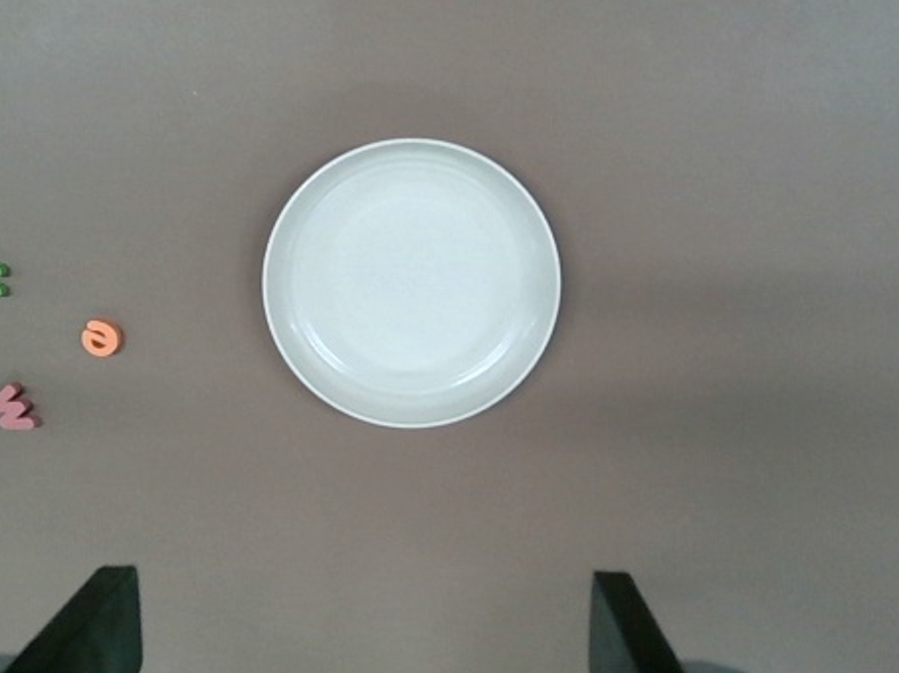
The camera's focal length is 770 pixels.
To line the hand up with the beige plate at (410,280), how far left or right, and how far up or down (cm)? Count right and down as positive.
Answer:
[0.6, -3.7]
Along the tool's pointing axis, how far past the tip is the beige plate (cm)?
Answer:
37.5
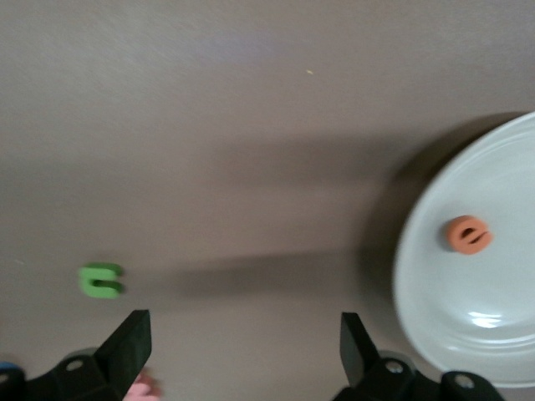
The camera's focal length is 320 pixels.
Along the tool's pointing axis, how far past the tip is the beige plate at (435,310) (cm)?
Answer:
6.4
